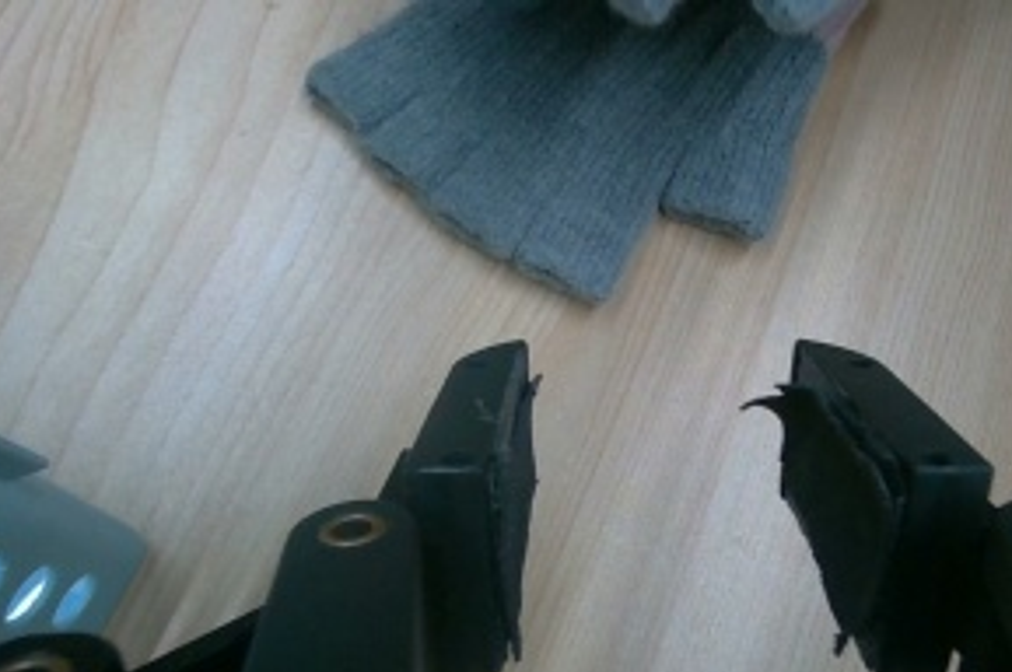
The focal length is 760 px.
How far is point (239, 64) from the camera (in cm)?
18.9
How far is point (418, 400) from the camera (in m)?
0.170
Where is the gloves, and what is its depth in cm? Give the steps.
Position in the image: (569, 120)
Endpoints: (365, 152), (789, 152)
Size in the image = 789 - 365 = 424 px
Real size ≈ 10.8 cm
Distance from the camera = focal length × real size / size in the image = 760 × 10.8 / 424 = 19.4 cm
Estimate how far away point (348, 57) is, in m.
0.187
